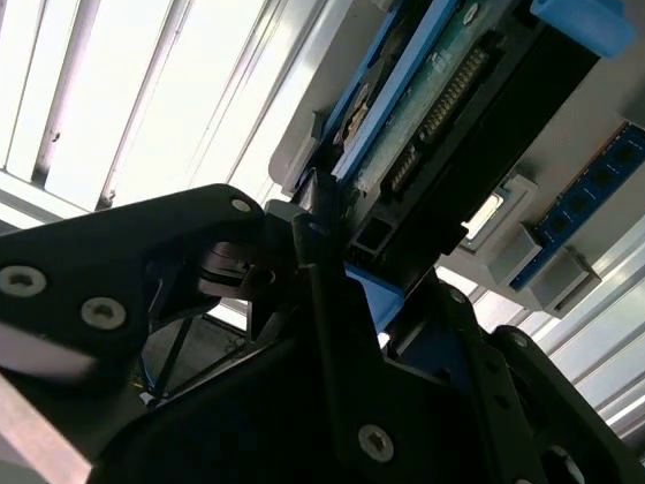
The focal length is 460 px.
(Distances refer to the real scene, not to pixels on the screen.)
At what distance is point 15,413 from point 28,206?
275mm

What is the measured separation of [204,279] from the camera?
10.3cm

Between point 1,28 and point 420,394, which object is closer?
point 420,394

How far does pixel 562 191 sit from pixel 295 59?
16.8cm

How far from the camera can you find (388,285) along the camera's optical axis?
113mm

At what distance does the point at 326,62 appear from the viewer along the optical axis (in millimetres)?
232

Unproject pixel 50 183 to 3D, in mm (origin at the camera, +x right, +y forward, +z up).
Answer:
(-167, 281, 36)

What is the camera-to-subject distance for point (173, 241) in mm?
89

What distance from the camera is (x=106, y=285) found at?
7.3 centimetres

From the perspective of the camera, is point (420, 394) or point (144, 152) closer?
point (420, 394)

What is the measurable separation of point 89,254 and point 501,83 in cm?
8.2

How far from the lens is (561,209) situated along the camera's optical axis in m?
0.257

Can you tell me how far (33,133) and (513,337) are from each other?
0.908 ft

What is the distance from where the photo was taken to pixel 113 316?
0.068 m

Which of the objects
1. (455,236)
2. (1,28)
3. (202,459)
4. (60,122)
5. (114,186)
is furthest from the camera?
(114,186)

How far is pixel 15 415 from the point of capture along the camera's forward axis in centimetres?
6.1

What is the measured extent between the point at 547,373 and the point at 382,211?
5.5 cm

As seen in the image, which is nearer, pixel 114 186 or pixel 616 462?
pixel 616 462

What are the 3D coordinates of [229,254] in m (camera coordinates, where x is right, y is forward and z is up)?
(-0.021, 0.103, -0.003)

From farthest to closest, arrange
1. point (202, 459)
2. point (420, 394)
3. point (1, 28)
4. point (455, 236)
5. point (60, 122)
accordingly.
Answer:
point (60, 122) → point (1, 28) → point (455, 236) → point (420, 394) → point (202, 459)

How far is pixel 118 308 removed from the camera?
0.229ft

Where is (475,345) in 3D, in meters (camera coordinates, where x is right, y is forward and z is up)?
(0.033, 0.098, -0.022)

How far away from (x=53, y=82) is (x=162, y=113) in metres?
0.060
